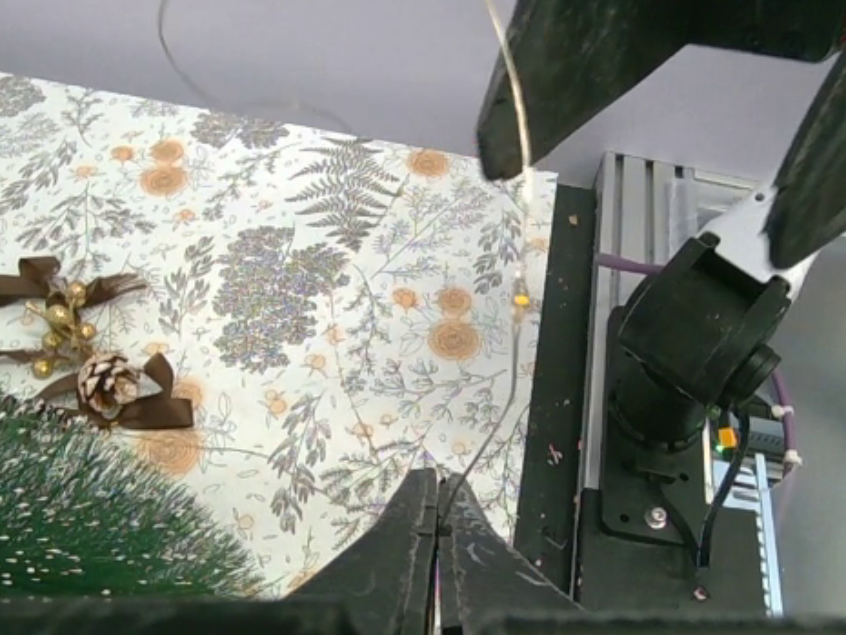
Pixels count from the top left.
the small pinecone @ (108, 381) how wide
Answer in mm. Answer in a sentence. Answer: To fit around the small pinecone @ (108, 381), the fingers should spread 35 millimeters.
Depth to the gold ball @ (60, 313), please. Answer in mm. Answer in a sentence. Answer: Relative to the camera, the gold ball @ (60, 313) sits at a depth of 484 millimeters.
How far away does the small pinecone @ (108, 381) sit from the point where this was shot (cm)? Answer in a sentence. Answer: From the lens, the small pinecone @ (108, 381) is about 45.8 centimeters away.
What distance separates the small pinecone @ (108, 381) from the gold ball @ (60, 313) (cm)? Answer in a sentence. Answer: distance from the small pinecone @ (108, 381) to the gold ball @ (60, 313) is roughly 7.1 centimeters
